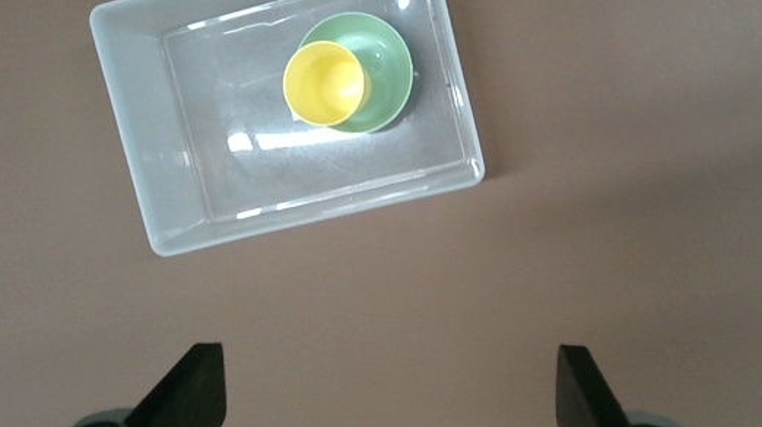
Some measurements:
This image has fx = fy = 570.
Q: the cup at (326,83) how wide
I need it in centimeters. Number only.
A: 8.1
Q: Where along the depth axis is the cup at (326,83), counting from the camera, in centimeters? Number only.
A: 55.8
